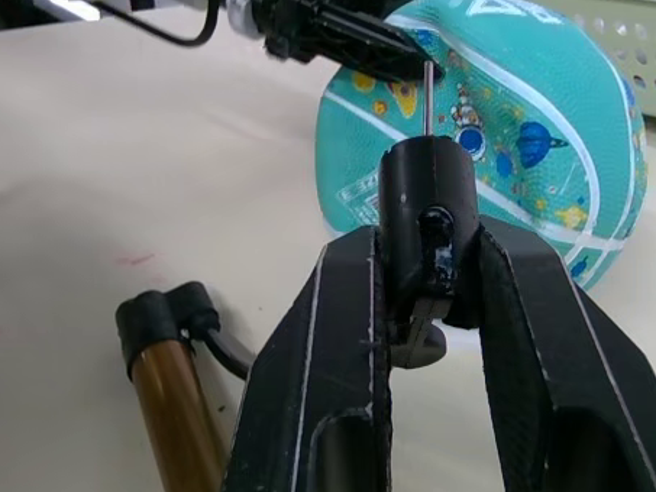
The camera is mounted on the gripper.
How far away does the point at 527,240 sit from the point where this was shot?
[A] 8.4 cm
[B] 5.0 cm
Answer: A
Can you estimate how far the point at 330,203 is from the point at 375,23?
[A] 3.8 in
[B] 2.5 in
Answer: A
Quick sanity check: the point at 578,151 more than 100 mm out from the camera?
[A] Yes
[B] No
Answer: A
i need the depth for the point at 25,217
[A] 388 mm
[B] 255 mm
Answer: A
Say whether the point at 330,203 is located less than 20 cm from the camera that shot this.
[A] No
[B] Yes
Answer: A
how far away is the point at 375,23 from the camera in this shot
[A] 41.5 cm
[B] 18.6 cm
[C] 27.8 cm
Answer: C
